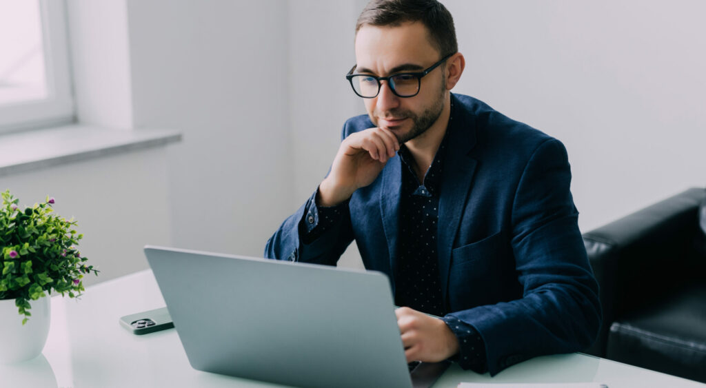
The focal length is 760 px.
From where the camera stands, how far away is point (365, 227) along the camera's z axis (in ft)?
5.38

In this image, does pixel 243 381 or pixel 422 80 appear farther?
pixel 422 80

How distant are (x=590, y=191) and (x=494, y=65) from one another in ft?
2.04

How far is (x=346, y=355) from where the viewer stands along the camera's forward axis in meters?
1.05

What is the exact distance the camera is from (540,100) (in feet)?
9.75

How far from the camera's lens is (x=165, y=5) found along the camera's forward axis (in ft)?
9.27

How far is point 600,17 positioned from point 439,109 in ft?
4.93

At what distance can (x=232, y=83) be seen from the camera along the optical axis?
10.3ft

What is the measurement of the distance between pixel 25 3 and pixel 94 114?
0.46 meters

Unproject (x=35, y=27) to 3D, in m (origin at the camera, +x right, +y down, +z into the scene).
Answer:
(-1.16, -0.61, 2.77)

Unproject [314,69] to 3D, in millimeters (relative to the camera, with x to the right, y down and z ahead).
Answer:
(-170, -546, 3330)

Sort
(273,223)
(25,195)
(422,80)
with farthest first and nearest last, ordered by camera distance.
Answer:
(273,223), (25,195), (422,80)

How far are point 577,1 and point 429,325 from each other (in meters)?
2.02

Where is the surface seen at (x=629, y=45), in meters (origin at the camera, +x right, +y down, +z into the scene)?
(1.00, -0.54, 2.75)

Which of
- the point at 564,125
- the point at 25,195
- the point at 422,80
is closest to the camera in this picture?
the point at 422,80

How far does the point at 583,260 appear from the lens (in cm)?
136

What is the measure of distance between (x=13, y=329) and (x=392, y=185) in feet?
2.58

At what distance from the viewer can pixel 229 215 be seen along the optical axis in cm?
325

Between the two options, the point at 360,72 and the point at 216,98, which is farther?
the point at 216,98

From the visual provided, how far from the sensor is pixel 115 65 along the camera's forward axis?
109 inches

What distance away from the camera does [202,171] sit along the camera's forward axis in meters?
3.10

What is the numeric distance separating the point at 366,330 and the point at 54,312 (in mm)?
727

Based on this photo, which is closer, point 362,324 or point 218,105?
point 362,324
